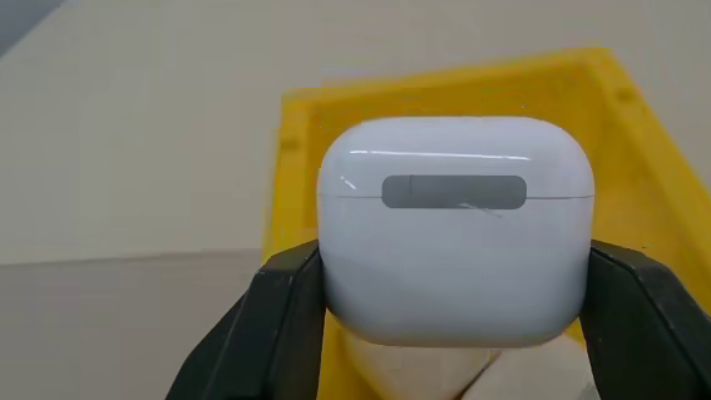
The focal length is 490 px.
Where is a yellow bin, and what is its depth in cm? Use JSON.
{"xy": [651, 153], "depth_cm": 13.5}
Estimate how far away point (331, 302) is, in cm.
9.2
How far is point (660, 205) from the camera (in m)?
0.126
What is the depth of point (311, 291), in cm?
8.6
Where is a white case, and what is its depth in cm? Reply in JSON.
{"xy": [455, 228], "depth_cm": 8.5}
